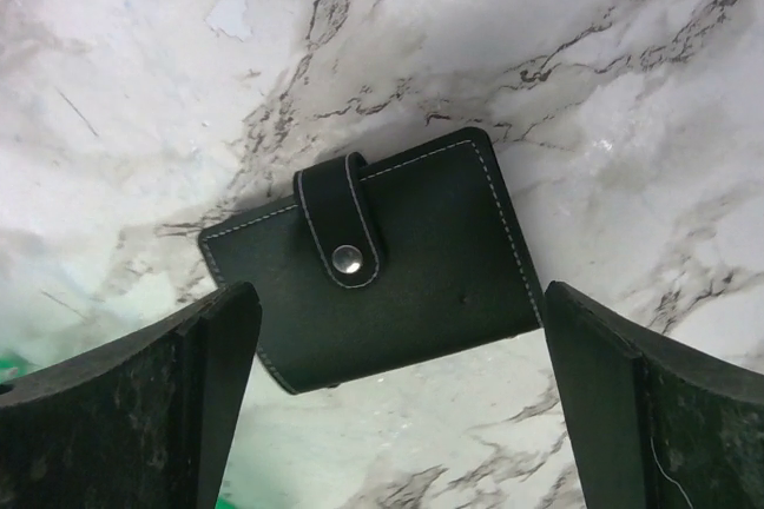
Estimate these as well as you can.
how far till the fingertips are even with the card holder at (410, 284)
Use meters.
0.016 m
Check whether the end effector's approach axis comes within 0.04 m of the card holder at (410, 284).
Yes
